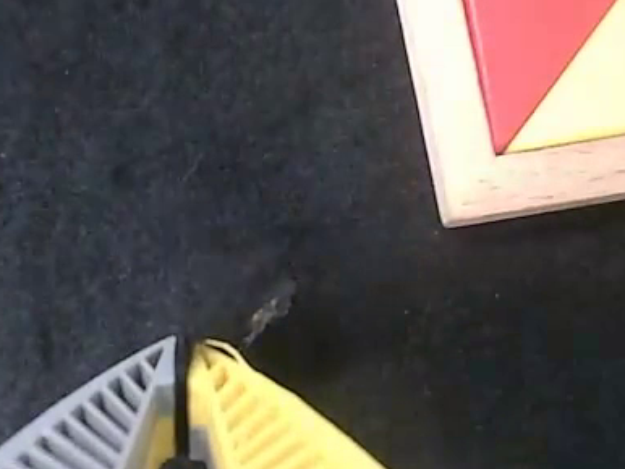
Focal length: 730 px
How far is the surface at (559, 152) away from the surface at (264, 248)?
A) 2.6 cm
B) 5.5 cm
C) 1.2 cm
B
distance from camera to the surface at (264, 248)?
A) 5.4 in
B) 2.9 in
A
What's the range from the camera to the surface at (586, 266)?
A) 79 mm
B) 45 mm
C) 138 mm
C
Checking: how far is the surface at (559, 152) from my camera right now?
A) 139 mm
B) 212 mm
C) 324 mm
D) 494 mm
A
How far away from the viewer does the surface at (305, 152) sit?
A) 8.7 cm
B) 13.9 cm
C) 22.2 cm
B
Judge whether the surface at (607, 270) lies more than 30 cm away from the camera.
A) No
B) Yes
A
